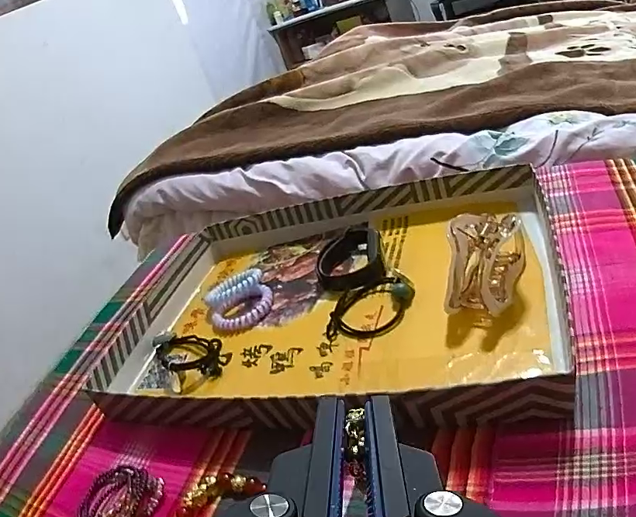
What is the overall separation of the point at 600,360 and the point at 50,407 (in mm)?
436

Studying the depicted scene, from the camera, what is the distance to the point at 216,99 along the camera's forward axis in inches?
85.02

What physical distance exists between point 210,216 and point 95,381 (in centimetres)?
59.1

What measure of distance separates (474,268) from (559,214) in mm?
132

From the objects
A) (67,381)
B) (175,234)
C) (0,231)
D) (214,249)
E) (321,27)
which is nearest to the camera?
(67,381)

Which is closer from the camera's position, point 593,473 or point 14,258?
point 593,473

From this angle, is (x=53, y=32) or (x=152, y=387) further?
(x=53, y=32)

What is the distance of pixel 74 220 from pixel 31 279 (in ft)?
0.874

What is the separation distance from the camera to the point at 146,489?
0.255 m

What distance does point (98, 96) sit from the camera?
1.577 metres

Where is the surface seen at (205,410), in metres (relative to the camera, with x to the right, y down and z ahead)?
(-0.069, 0.090, 0.271)

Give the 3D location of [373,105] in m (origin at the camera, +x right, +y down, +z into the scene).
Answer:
(0.112, -0.320, 0.954)

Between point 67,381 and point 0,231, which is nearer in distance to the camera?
point 67,381

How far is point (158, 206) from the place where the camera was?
3.019 feet

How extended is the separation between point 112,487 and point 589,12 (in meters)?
1.926

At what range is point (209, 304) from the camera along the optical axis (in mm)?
388

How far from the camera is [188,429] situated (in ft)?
0.964

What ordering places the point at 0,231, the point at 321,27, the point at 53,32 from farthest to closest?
the point at 321,27 > the point at 53,32 > the point at 0,231

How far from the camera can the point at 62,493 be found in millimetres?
277

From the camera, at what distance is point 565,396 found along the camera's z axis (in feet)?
0.625

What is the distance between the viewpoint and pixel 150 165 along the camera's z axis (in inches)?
38.23

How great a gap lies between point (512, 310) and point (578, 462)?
4.46 inches

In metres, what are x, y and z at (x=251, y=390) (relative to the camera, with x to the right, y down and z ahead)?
(-0.044, 0.085, 0.302)
